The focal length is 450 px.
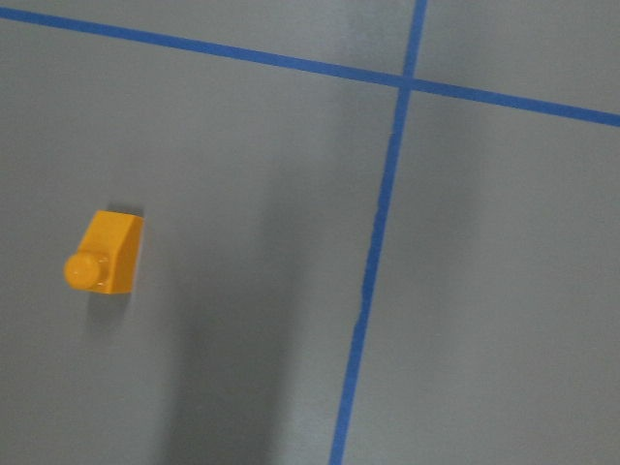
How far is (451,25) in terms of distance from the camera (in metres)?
0.378

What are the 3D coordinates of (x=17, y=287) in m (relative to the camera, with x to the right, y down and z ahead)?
(-0.247, 0.047, 0.377)

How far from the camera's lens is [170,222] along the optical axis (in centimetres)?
37.5

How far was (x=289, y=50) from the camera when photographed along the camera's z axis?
38.3cm

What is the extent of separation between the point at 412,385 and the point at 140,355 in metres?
0.221

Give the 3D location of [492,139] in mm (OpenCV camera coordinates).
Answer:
(149, -76, 369)

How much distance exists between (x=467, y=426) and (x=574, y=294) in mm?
135

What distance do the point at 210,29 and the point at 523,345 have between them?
0.369 metres

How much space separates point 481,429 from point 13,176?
44.1cm

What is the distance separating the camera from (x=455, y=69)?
0.375m

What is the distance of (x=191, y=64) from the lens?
1.266 feet

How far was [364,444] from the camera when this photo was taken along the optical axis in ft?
1.160

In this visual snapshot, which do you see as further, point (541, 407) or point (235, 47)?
point (235, 47)

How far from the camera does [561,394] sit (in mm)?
350

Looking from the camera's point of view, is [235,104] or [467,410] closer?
[467,410]

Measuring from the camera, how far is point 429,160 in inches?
14.56

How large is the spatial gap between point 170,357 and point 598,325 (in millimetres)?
344

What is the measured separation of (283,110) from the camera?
379 millimetres

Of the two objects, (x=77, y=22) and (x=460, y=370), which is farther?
(x=77, y=22)

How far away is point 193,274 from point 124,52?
7.99 inches

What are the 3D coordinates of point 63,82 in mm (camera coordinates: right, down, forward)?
(-216, -129, 390)
